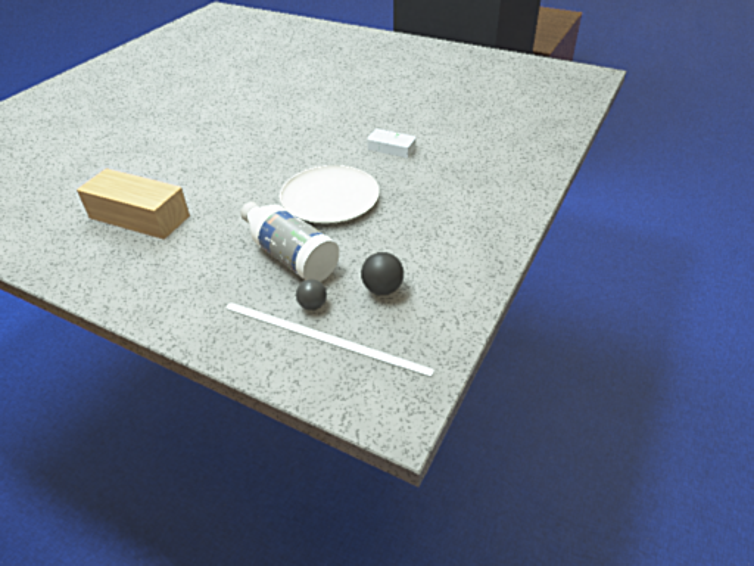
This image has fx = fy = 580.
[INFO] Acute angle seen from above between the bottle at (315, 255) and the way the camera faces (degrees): 43
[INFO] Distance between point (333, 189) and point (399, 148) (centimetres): 15.0
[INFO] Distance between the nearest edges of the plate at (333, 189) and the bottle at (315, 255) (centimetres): 2.5
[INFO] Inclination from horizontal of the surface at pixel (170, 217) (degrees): 90
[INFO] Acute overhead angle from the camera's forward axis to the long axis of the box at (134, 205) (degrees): 66
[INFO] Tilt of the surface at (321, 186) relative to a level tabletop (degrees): 1
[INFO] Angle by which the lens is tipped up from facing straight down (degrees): 47
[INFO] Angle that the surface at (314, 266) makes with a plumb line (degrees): 0
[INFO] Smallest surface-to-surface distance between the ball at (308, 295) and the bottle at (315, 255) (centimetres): 1.0
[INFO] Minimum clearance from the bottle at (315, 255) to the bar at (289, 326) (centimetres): 6.5
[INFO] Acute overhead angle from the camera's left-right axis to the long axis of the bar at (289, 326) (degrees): 24
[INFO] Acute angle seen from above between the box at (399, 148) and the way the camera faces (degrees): 64
